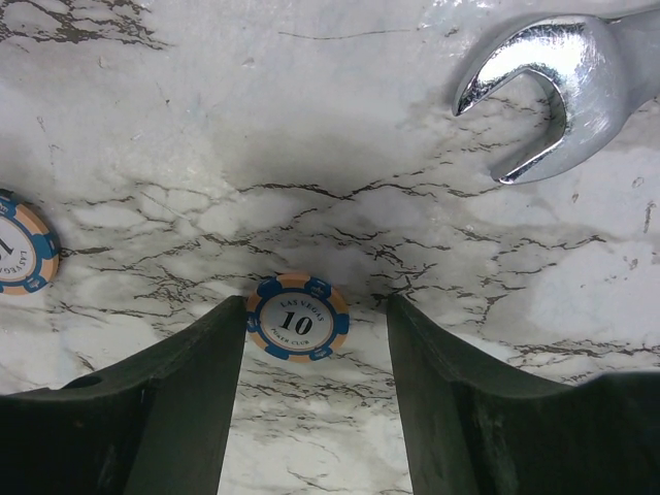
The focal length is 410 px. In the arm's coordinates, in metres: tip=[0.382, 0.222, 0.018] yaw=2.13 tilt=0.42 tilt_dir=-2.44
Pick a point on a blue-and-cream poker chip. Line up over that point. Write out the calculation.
Blue-and-cream poker chip: at (299, 320)
Going straight down, the gripper lands at: (316, 302)
Error right in the image ~ -0.006 m
Error up in the image ~ -0.008 m
Image right, in the arm's axes = (cos(yaw), sin(yaw)) = (cos(2.13), sin(2.13)) = (-0.531, 0.848)
Image up, in the arm's axes = (-sin(yaw), cos(yaw)) = (-0.848, -0.531)
Move = error right * image right + error up * image up = -0.006 * (-0.531, 0.848) + (-0.008) * (-0.848, -0.531) = (0.010, -0.001) m
Goal = tip + move = (0.382, 0.222) + (0.010, -0.001) = (0.392, 0.221) m
Length of the move = sqrt(0.010**2 + (-0.001)**2) = 0.010 m
Lined up already (within 0.02 m)? 0.010 < 0.02, so yes
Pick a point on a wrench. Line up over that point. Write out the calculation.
Wrench: at (594, 66)
Going straight down, the gripper lands at: (316, 302)
Error right in the image ~ 0.076 m
Error up in the image ~ 0.080 m
Image right, in the arm's axes = (cos(yaw), sin(yaw)) = (cos(2.13), sin(2.13)) = (-0.531, 0.848)
Image up, in the arm's axes = (-sin(yaw), cos(yaw)) = (-0.848, -0.531)
Move = error right * image right + error up * image up = 0.076 * (-0.531, 0.848) + 0.080 * (-0.848, -0.531) = (-0.108, 0.022) m
Goal = tip + move = (0.382, 0.222) + (-0.108, 0.022) = (0.274, 0.244) m
Length of the move = sqrt((-0.108)**2 + 0.022**2) = 0.110 m
Lined up already (within 0.02 m)? 0.110 >= 0.02, so no
